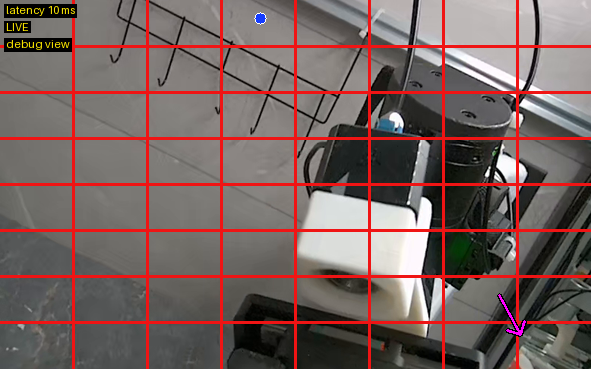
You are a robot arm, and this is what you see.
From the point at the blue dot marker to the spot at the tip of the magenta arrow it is 0.581 m.
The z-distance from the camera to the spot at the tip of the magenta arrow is 0.758 m.
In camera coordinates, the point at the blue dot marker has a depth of 0.729 m.
